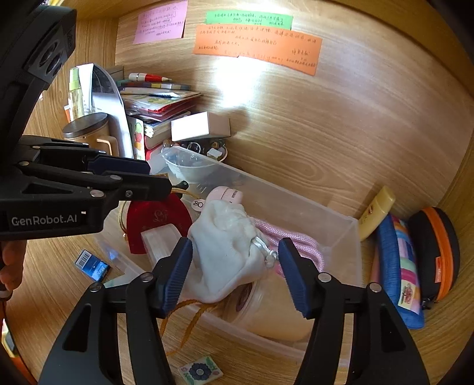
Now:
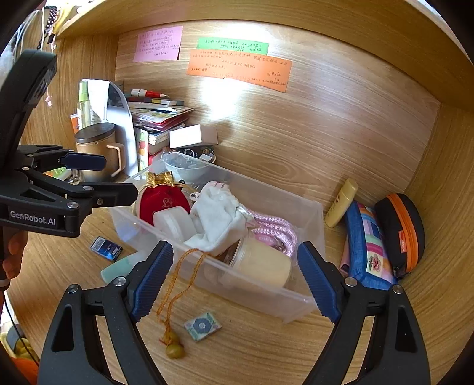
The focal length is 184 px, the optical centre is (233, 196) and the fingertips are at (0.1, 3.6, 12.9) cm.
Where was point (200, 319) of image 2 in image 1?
[198, 364]
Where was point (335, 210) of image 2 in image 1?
[366, 223]
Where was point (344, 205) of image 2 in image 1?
[377, 218]
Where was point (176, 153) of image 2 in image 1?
[178, 148]
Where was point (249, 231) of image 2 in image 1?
[267, 268]
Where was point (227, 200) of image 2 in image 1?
[238, 227]
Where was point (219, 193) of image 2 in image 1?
[228, 212]
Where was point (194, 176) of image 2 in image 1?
[200, 175]
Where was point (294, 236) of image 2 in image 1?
[320, 259]
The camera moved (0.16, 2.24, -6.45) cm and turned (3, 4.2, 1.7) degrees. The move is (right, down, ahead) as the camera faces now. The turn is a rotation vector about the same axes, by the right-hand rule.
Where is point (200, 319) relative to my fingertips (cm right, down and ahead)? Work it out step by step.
In image 1: (198, 364)
Lens distortion: too large to triangulate
Depth by eye ≈ 16.1 cm
Right of the camera ≈ -3.6 cm
Down from the camera ≈ 13.1 cm
From the fingertips = (right, down, depth) − fingertips = (-3.6, 13.1, 16.1) − (0.1, 3.6, 12.9) = (-3.7, 9.5, 3.2) cm
If I closed now, would that point be between the fingertips? no
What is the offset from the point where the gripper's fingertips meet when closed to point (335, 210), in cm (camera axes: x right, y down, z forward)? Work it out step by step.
In image 1: (366, 223)
Lens distortion: too large to triangulate
Depth by eye ≈ 31.5 cm
Right of the camera ≈ 19.5 cm
Down from the camera ≈ 2.7 cm
From the fingertips = (right, down, depth) − fingertips = (19.5, 2.7, 31.5) − (0.1, 3.6, 12.9) = (19.4, -0.9, 18.6) cm
If I closed now, would that point be between the fingertips? no
